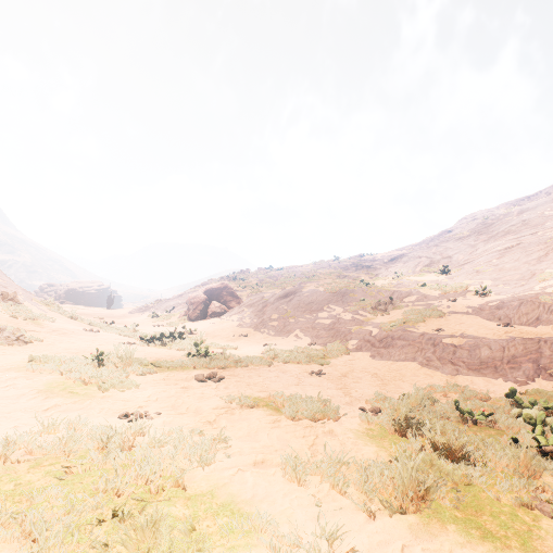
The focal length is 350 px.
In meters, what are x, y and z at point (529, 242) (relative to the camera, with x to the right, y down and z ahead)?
(13.60, -1.71, 19.19)

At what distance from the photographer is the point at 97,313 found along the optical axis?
33602 mm

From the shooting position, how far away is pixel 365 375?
9.39m

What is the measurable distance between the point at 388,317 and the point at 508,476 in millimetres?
12265

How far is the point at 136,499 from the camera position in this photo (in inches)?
89.2

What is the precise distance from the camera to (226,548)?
1934 millimetres

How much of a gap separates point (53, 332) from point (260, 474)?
1015 cm

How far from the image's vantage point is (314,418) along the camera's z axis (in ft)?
15.4

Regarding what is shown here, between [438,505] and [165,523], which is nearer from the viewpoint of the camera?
[165,523]

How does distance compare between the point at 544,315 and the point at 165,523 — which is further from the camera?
the point at 544,315

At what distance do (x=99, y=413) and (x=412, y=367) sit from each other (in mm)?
8719

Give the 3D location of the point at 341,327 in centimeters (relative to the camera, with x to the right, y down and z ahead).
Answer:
(285, 232, 1527)

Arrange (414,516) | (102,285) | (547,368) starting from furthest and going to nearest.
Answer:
(102,285) > (547,368) > (414,516)

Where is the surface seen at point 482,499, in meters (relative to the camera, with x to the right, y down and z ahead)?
(1.79, 1.94, 2.95)

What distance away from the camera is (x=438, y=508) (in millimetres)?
2646

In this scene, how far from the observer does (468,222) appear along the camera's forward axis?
36.8 meters

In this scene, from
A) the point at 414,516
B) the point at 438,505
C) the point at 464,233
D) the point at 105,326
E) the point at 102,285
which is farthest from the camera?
the point at 102,285

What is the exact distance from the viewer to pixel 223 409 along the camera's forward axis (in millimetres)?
4920

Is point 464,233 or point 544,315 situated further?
point 464,233

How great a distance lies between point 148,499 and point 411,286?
65.6 ft

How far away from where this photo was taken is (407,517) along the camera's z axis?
2473 millimetres

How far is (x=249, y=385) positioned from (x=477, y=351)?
274 inches

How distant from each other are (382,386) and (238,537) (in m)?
6.93
